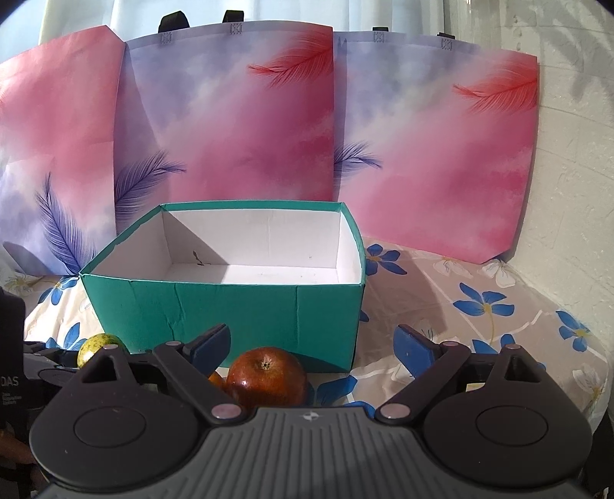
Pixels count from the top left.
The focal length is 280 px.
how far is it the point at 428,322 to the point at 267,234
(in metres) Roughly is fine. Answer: 0.26 m
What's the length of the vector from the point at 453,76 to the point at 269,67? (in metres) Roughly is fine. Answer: 0.31 m
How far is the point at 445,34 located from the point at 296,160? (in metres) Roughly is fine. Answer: 0.36 m
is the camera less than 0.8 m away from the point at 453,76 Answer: yep
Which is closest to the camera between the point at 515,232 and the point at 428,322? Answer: the point at 428,322
